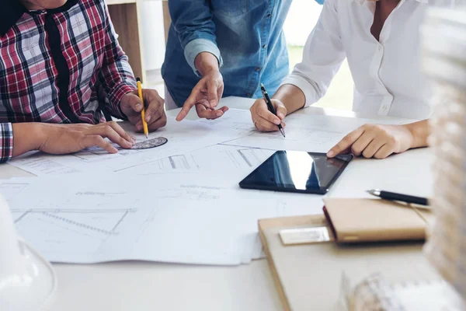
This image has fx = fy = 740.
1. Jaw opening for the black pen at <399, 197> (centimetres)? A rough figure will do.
1 cm.
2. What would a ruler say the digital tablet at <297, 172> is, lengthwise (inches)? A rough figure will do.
9 in.
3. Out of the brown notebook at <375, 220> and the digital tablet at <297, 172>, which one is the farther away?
The digital tablet.
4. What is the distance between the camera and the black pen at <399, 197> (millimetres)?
1253 mm.
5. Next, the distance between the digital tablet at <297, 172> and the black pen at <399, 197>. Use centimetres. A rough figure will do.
28 cm.
